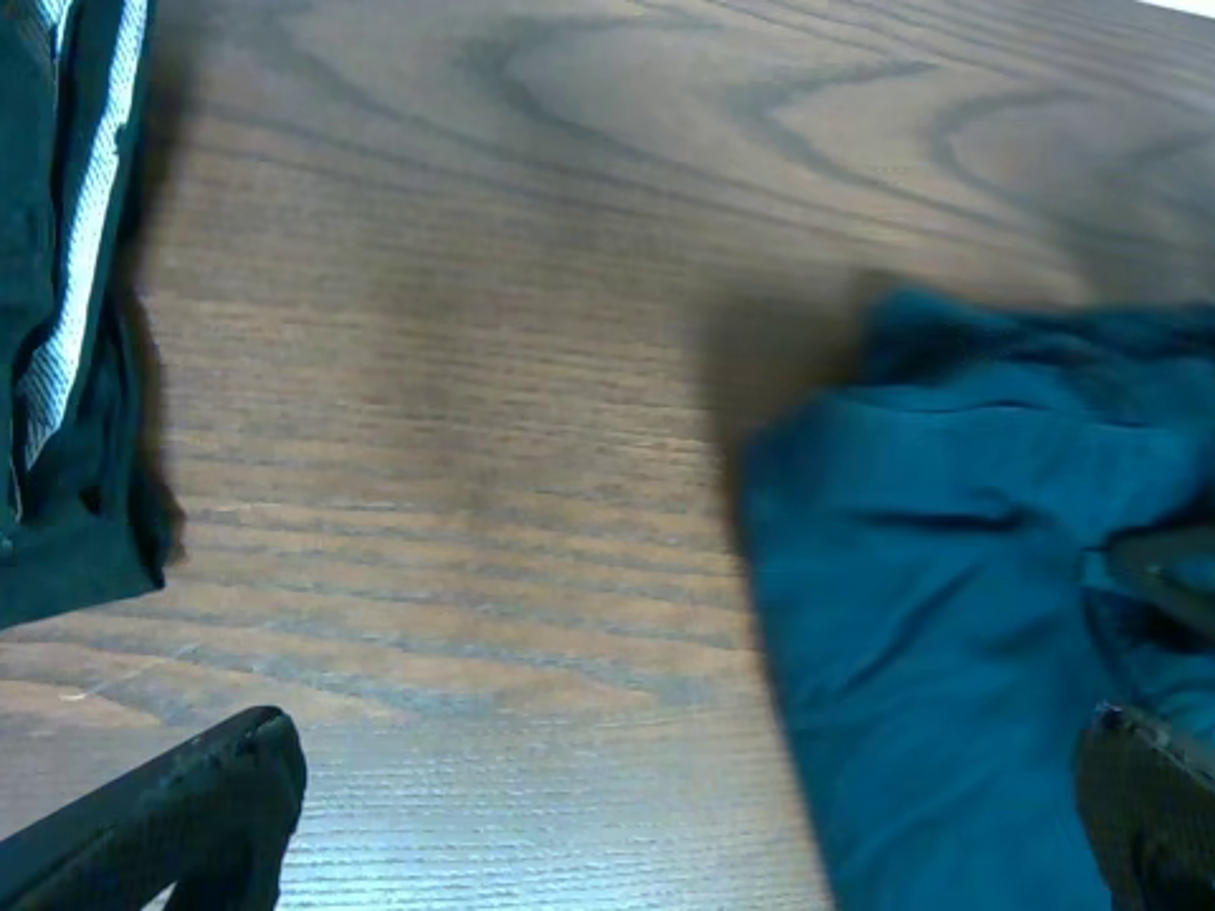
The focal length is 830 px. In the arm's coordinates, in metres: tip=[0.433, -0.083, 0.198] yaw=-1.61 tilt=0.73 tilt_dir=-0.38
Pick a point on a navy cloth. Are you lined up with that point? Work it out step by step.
Navy cloth: pixel (1026, 433)
Going straight down, the gripper lands at: (519, 677)
Offset right in the image ~ 0.157 m
Offset up in the image ~ 0.082 m
Image right, in the arm's axes = (cos(yaw), sin(yaw)) = (cos(-1.61), sin(-1.61)) = (-0.039, -0.999)
Image up, in the arm's axes = (-sin(yaw), cos(yaw)) = (0.999, -0.039)
Move = offset right * image right + offset up * image up = 0.157 * (-0.039, -0.999) + 0.082 * (0.999, -0.039) = (0.076, -0.160) m
New position = tip + move = (0.433, -0.083) + (0.076, -0.160) = (0.509, -0.243) m
Length of the move = sqrt(0.076**2 + (-0.160)**2) = 0.177 m
Lined up (within 0.02 m)? 0.177 >= 0.02, so no
